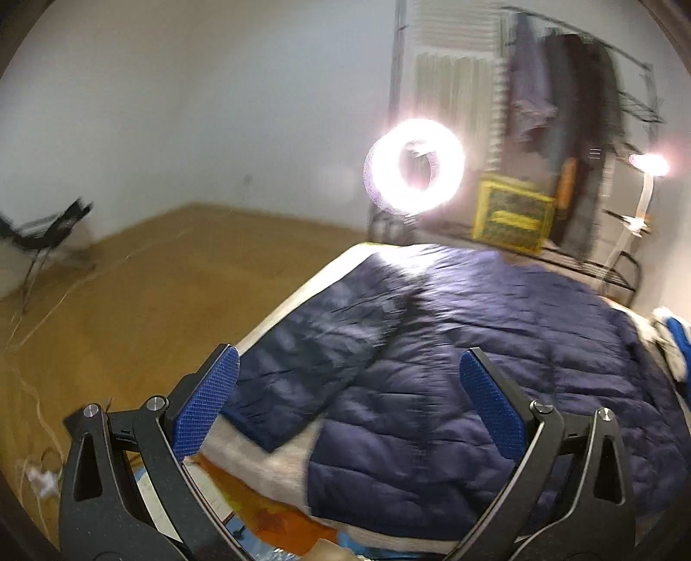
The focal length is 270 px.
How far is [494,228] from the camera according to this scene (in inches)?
40.22

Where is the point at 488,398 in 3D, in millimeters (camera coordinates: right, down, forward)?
(58, 49, 89)

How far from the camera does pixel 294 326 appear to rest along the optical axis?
0.432 meters

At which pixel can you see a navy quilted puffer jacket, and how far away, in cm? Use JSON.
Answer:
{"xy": [496, 316], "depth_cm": 41.7}

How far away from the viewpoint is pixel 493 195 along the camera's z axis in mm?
969

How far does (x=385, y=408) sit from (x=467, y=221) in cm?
113.9

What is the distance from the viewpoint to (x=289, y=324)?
438mm

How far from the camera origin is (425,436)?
0.224 metres

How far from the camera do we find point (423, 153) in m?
0.701

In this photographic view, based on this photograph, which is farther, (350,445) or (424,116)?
(424,116)

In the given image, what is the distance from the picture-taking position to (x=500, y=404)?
0.079 meters

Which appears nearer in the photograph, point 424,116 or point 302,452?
point 302,452

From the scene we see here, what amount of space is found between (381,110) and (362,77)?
0.915ft

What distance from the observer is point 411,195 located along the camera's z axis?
770 mm

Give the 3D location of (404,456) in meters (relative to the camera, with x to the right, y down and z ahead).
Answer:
(0.056, 0.170, 0.208)

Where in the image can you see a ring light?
(415,166)

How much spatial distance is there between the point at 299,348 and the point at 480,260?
0.514 meters

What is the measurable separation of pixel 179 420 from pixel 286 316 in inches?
15.59

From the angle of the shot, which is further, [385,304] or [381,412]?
[385,304]
